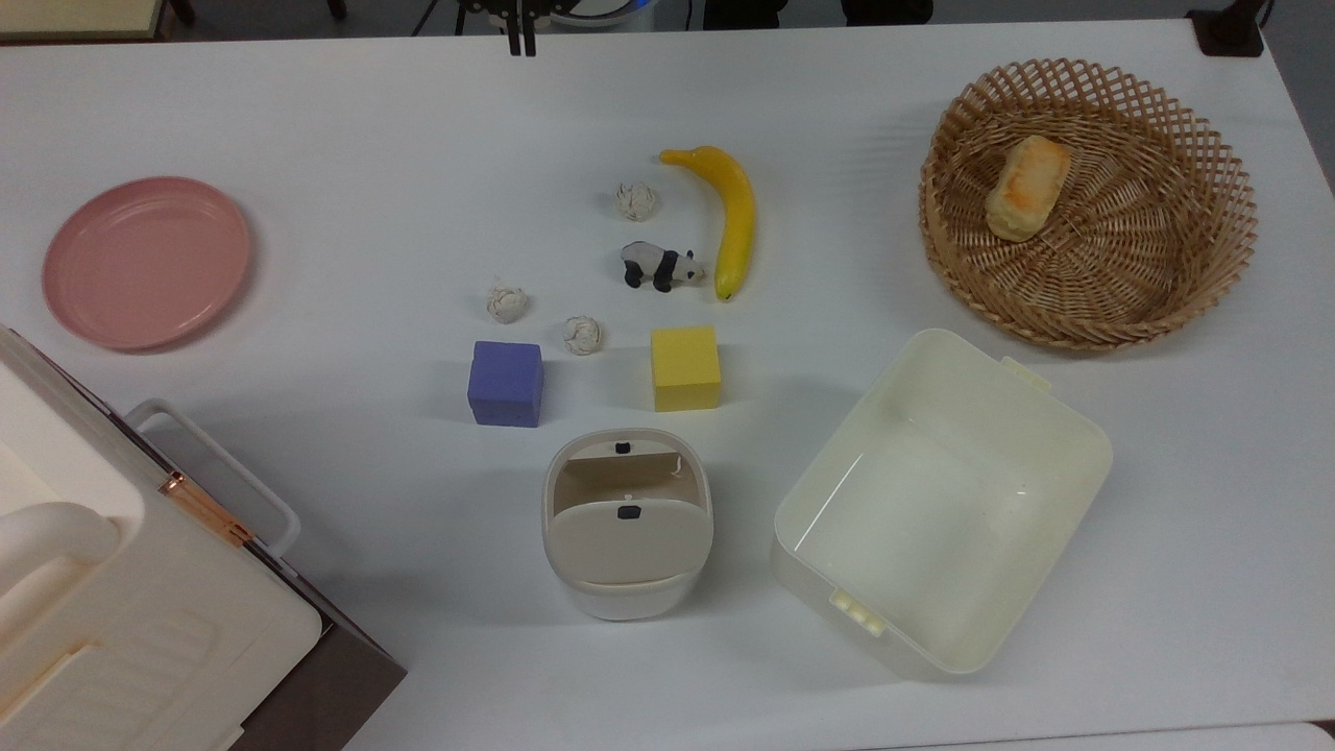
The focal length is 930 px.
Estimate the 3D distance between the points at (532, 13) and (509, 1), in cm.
1.7
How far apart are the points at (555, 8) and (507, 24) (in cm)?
3.7
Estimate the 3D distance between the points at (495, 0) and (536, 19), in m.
0.03
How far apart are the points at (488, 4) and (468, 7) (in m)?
0.01
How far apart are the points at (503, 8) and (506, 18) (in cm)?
0.9
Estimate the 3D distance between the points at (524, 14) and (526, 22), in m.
0.008
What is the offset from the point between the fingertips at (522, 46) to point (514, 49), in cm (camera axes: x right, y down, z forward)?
-0.3, 0.7, -1.3
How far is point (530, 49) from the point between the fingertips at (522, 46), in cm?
1.6
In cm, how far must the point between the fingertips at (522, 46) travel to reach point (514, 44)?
1.8
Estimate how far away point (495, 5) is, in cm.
61.7
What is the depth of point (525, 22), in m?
0.63
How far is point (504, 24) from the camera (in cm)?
64.0
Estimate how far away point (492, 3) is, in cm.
61.6
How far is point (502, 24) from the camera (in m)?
0.64
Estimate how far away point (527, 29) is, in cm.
64.1
